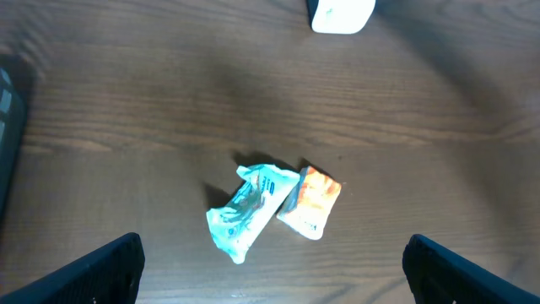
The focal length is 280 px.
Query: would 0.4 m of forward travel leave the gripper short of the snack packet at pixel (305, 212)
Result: No
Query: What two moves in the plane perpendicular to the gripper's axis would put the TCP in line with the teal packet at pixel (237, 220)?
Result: 0.038 m left, 0.125 m down
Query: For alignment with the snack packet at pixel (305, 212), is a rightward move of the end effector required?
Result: Yes
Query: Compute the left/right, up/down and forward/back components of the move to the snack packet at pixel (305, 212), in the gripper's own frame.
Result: 0.038 m right, 0.129 m down, 0.183 m forward
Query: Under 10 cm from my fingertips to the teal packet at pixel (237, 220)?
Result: No
